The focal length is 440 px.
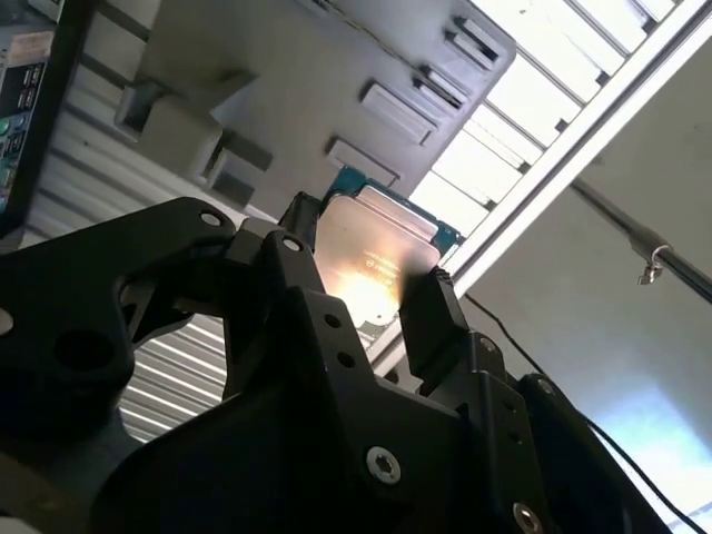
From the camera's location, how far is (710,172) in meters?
1.232

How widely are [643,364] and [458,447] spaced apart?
1.887 metres

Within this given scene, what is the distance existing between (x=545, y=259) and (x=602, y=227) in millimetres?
186

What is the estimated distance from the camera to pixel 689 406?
1.743 meters

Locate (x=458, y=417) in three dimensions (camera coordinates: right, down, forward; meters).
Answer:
(0.021, 0.031, 0.090)

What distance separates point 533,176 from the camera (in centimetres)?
35.6

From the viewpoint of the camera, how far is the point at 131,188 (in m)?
0.361

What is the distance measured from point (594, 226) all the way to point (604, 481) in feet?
4.630

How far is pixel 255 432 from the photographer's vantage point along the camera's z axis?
68 millimetres

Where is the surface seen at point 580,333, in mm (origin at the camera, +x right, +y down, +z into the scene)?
(792, 235, 1539)

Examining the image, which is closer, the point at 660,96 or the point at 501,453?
the point at 501,453

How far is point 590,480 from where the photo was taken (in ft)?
0.293

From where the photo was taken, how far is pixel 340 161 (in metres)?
0.332

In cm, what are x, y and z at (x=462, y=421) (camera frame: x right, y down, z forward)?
(2.2, 3.2, 8.9)

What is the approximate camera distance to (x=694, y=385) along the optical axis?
65.99 inches

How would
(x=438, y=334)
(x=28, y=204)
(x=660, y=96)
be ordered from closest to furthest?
(x=438, y=334), (x=28, y=204), (x=660, y=96)

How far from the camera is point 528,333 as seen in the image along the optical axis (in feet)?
5.054

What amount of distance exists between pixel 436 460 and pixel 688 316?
1821mm

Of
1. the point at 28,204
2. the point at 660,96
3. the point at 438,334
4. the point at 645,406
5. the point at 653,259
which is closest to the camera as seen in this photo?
the point at 438,334

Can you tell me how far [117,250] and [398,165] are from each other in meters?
0.283

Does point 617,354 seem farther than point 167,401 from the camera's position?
Yes

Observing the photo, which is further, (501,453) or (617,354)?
(617,354)

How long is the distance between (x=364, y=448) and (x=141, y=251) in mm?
56
